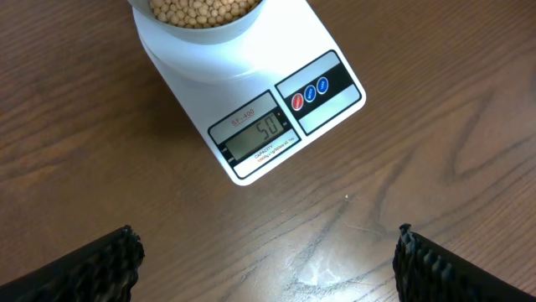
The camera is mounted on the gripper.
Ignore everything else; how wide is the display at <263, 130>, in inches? Best guess: 0.8 inches.
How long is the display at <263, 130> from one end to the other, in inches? 2.0 inches end to end.
